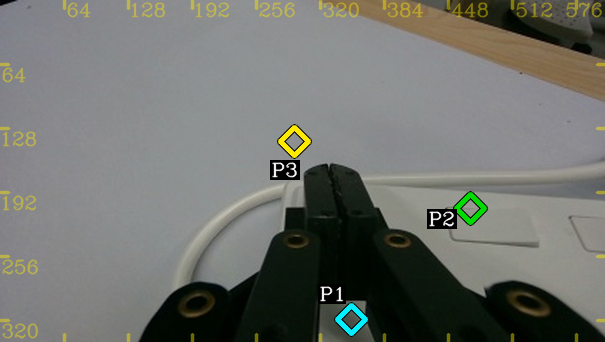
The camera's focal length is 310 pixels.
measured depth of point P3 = 17.5 centimetres
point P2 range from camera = 11.5 centimetres
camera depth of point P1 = 9.2 centimetres
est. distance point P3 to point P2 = 9.5 centimetres
